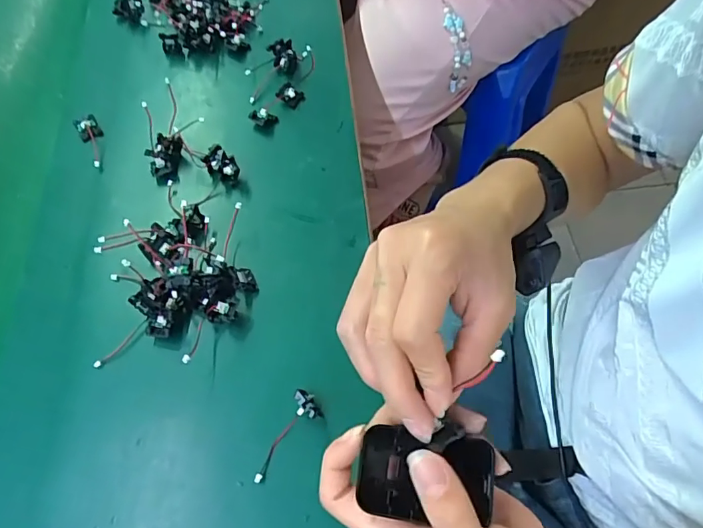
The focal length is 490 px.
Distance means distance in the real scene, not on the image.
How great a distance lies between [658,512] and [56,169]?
602mm

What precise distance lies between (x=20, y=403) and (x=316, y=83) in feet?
1.30

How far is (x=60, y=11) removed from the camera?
24.26 inches

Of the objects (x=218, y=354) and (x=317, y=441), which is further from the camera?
(x=218, y=354)

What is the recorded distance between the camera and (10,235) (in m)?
0.46

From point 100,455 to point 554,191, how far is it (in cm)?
36.6

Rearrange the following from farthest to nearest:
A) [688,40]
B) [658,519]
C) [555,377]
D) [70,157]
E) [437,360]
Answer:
1. [70,157]
2. [555,377]
3. [658,519]
4. [688,40]
5. [437,360]

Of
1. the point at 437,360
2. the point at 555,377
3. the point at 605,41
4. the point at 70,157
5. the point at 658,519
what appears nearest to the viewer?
the point at 437,360

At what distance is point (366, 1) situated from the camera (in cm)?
71.6

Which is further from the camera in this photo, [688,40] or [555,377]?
[555,377]

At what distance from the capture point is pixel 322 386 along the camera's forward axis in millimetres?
367

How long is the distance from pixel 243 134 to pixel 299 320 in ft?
0.69

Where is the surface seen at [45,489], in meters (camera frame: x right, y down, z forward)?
(-0.207, 0.153, 0.331)

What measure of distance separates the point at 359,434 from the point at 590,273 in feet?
1.06

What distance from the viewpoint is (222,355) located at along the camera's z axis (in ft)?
1.24

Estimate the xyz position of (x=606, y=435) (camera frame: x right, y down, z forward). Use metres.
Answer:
(0.195, 0.131, 0.375)

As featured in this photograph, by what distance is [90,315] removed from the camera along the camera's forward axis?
1.287ft

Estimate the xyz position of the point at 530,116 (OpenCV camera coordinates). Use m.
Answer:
(0.360, -0.295, 0.979)

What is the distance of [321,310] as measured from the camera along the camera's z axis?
398 mm

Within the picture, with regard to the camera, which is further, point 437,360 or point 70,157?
point 70,157

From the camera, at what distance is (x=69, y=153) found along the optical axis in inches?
19.40

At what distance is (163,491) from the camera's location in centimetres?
33.0

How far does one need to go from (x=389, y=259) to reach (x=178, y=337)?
22.0 centimetres
